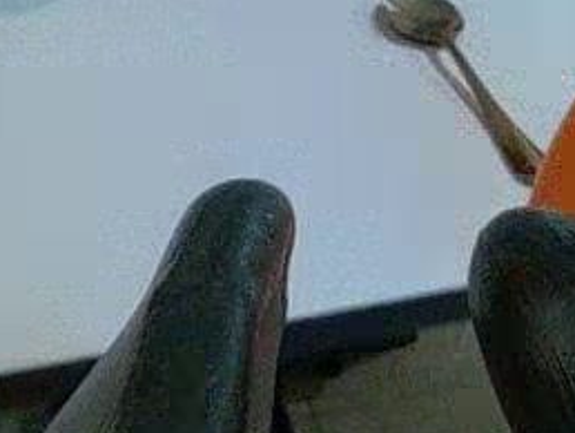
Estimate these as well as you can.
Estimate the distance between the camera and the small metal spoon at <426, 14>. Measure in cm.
44.2 cm
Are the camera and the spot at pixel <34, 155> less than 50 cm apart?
yes
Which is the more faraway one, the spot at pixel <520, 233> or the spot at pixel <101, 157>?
the spot at pixel <101, 157>
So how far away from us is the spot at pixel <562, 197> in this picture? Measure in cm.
20.4 cm
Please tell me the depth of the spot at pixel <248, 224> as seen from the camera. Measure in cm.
9.1 cm
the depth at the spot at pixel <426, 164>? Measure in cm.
34.9 cm
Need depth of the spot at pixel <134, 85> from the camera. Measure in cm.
39.6 cm
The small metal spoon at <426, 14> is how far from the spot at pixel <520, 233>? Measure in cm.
36.7 cm
